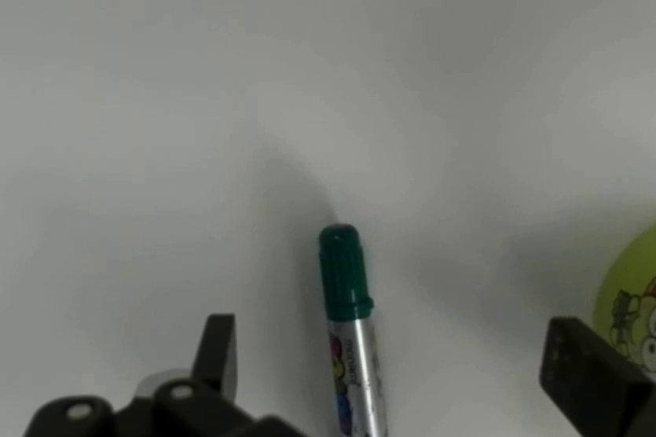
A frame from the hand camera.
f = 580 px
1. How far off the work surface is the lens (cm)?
about 21.3 cm
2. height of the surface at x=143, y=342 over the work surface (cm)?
about 0.0 cm
